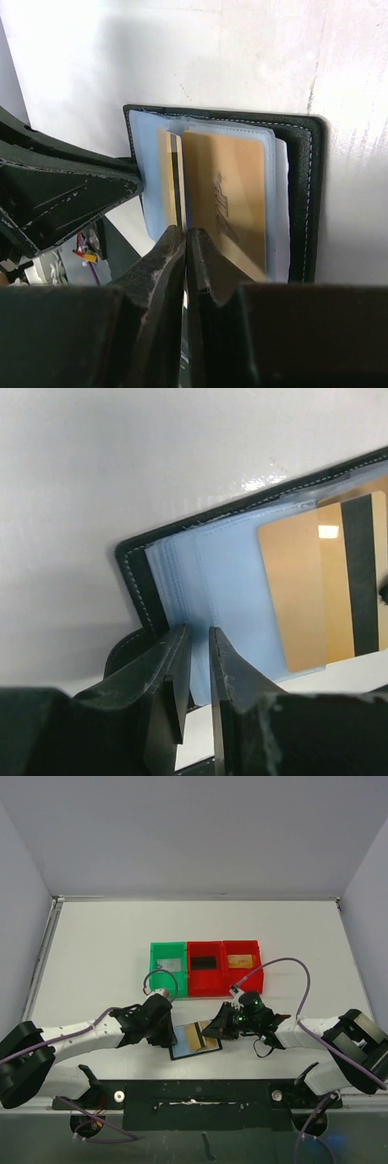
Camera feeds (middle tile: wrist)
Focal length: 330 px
Operator: how far do the fingers have to go forward to get to the striped gold card at pixel column 331, row 582
Robot: Approximately 2.1 centimeters.
Operator: If the jaws kept going straight ahead, would they pass within 3 centimeters of the open card holder at pixel column 230, row 591? Yes or no?
Robot: yes
Operator: remaining TCP advance to the open card holder at pixel column 230, row 591?
Robot: Estimated 1.2 centimeters.
Operator: how far sideways is the striped gold card at pixel column 331, row 582 from the tool tip
Robot: 6.2 centimeters to the right to line up with the striped gold card at pixel column 331, row 582.
